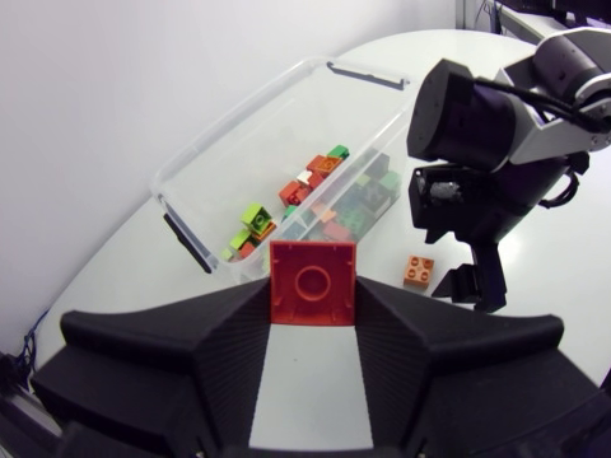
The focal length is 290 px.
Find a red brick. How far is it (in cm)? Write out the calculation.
Pixel: (313, 280)
Edge pixels: (312, 242), (312, 325)
Size in pixels = 325 − 242 = 83 px
Actual size ≈ 3.2 cm
Distance from the camera = focal length × actual size ÷ size in pixels = 290 × 3.2 ÷ 83 = 11.2 cm
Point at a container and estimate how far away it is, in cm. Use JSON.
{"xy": [211, 150], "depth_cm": 32.8}
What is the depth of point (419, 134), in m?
0.171
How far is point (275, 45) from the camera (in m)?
0.604
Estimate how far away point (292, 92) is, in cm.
37.1
